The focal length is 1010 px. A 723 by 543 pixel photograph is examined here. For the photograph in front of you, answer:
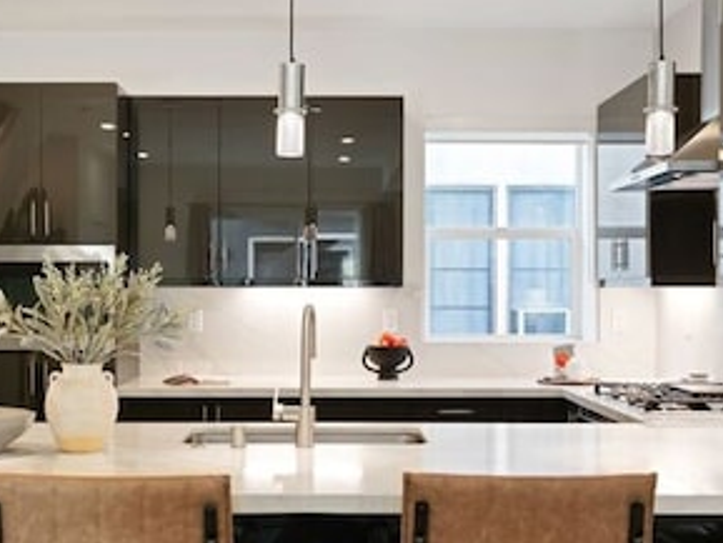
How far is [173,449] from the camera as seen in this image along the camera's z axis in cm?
260

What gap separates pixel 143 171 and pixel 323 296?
1.10m

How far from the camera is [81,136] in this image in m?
4.51

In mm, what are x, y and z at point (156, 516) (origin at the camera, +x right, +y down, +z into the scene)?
(-378, 451, 1837)

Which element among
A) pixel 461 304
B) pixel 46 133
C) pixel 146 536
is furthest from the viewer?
pixel 461 304

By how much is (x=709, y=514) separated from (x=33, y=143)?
3.42m

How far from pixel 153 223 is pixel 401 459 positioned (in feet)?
8.52

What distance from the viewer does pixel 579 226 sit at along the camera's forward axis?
17.6ft

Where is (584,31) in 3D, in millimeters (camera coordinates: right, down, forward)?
(1108, -1202, 5161)

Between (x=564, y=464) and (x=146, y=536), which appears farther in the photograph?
(x=564, y=464)

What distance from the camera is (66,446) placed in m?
2.51

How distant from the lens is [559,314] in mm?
5701

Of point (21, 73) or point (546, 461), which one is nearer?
point (546, 461)

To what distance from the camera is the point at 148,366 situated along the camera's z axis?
5042 millimetres

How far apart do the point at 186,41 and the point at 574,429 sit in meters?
2.99

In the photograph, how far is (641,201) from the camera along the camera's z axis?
448 centimetres

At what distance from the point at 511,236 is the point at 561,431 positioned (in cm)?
239

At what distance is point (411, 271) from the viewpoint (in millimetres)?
5110

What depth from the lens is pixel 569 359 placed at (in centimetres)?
497

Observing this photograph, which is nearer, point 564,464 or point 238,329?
point 564,464

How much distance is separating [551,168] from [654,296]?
1.09 meters

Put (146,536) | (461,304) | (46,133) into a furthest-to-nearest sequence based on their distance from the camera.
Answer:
(461,304) > (46,133) > (146,536)

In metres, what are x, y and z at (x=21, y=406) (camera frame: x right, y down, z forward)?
(-1.48, 0.59, 4.32)
